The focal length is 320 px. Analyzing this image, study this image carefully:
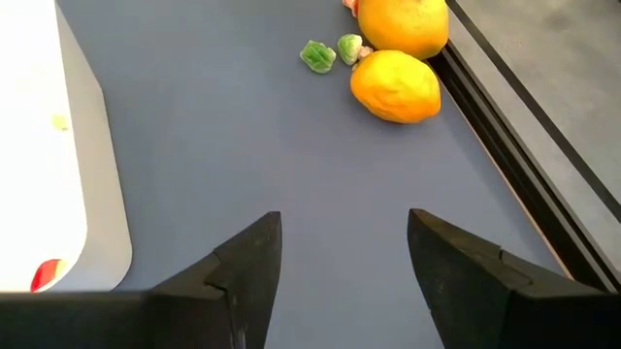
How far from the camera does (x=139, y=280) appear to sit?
0.203m

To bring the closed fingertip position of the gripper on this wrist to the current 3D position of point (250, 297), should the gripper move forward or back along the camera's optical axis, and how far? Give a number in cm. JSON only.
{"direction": "back", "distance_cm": 3.8}

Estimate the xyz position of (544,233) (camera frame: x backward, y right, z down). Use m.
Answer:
(-0.262, 0.197, 0.050)

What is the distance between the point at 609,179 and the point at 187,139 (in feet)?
6.019

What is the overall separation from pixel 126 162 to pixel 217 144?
0.068 metres

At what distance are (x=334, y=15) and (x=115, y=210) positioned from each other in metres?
0.278

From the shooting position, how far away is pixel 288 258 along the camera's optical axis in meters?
0.224

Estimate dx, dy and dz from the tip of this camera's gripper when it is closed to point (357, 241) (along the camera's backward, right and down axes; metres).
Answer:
(-0.127, 0.025, 0.033)

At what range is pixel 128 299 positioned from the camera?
34 millimetres

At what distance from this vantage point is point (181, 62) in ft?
0.914

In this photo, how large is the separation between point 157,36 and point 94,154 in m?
0.157

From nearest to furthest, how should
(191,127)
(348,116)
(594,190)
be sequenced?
(191,127) → (348,116) → (594,190)

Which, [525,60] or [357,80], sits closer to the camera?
[357,80]

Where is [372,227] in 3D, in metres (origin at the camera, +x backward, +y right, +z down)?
(-0.243, 0.048, 0.041)

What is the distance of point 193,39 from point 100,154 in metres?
0.151

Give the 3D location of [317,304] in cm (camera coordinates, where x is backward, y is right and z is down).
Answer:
(-21.4, 0.5, 8.9)

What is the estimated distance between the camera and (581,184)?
1.356 meters

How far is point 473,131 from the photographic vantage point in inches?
11.72

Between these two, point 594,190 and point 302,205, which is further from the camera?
point 594,190

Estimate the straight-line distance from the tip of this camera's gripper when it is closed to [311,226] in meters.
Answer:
0.129

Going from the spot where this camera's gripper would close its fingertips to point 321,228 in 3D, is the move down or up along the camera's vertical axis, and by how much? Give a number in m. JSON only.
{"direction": "down", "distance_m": 0.022}

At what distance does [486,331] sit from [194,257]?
19.0cm

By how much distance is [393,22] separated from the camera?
27.3 cm

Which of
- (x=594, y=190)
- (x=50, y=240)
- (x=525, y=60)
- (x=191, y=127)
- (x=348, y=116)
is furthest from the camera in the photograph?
(x=525, y=60)

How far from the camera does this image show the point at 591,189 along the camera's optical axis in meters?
1.351

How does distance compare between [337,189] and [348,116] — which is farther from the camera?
[348,116]

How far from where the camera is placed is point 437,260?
8.4 cm
